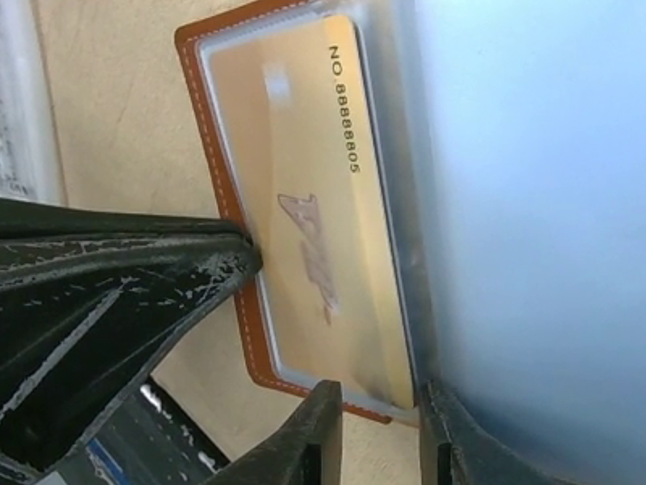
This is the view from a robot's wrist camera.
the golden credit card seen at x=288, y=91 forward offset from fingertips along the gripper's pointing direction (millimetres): 54
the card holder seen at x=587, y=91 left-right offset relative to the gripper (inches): right: 1.4
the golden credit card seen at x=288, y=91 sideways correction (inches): left: 0.8
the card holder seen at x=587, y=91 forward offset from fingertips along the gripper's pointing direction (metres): 0.017
